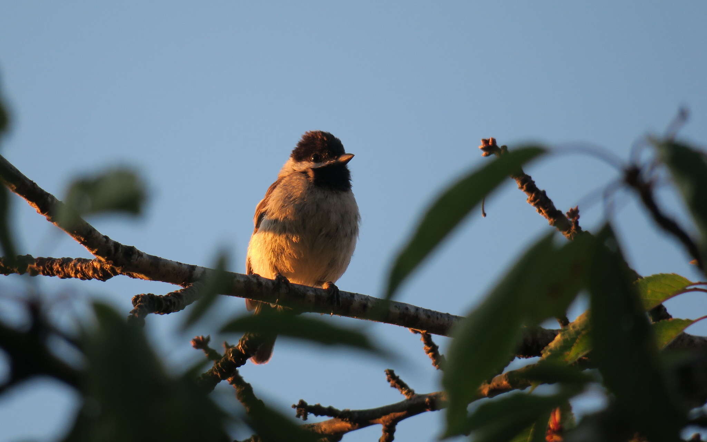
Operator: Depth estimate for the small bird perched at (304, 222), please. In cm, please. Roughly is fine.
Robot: about 41cm
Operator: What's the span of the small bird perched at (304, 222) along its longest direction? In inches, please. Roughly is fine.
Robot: about 4in
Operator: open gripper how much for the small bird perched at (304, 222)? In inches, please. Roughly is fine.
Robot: about 2in
